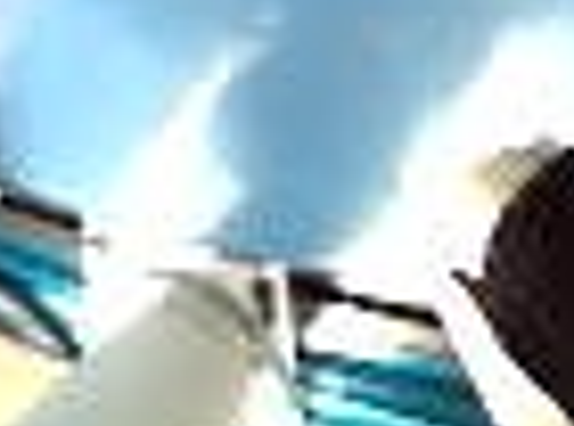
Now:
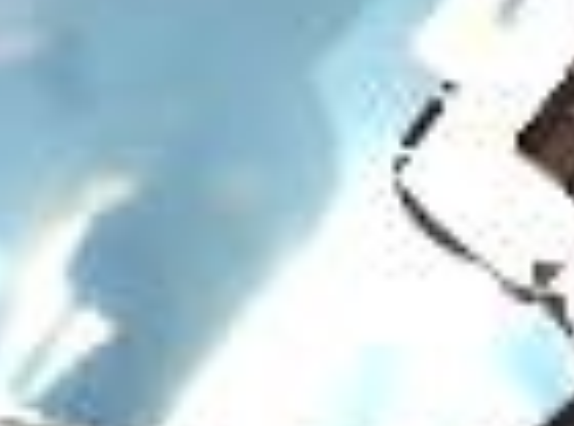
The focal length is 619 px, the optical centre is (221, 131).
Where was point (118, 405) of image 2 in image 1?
[297, 231]
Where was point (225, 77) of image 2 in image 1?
out of view
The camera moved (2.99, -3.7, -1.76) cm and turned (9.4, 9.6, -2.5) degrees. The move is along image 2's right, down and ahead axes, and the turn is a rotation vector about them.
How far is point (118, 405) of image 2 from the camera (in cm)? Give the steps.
Match in image 1: (297, 231)
Lens distortion: too large to triangulate
Depth by eye ~ 23.9 cm
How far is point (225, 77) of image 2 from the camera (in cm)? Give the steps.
Match in image 1: out of view, so can't triangulate
Depth by eye ~ 17.9 cm
